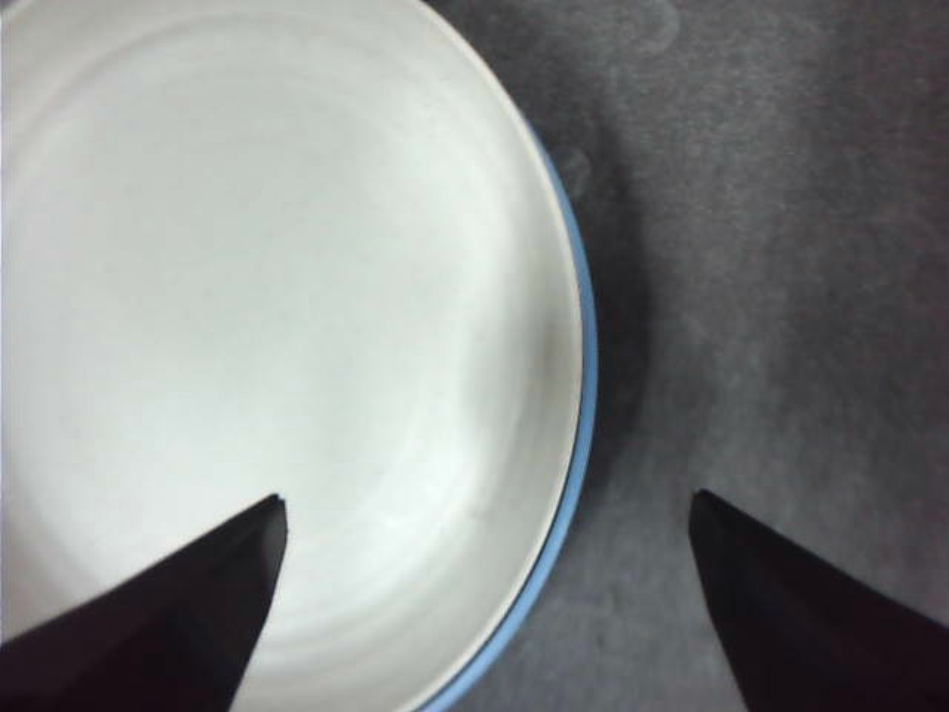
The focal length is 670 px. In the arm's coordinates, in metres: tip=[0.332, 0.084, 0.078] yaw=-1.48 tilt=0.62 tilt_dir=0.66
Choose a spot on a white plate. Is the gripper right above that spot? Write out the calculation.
White plate: pixel (294, 273)
Where the gripper would land: (537, 502)
Error right in the image ≈ -0.077 m
Error up in the image ≈ 0.062 m
Image right, in the arm's axes = (cos(yaw), sin(yaw)) = (cos(-1.48), sin(-1.48)) = (0.091, -0.996)
Image up, in the arm's axes = (-sin(yaw), cos(yaw)) = (0.996, 0.091)
Move = error right × image right + error up × image up = -0.077 × (0.091, -0.996) + 0.062 × (0.996, 0.091) = (0.055, 0.082) m
Target = tip + move = (0.332, 0.084) + (0.055, 0.082) = (0.387, 0.166) m
Distance to move = √(0.055² + 0.082²) = 0.099 m
Lined up (within 0.02 m)? 0.099 ≥ 0.02, so no
